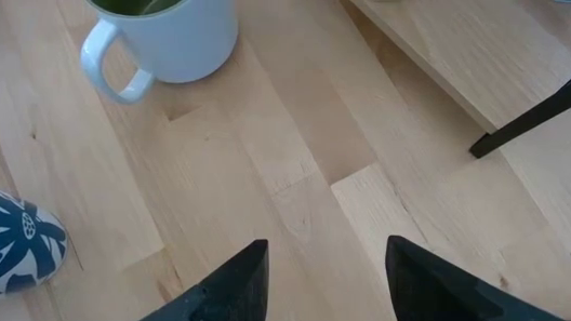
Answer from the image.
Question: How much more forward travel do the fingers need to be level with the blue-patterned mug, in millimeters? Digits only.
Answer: 100

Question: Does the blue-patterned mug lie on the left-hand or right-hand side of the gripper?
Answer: left

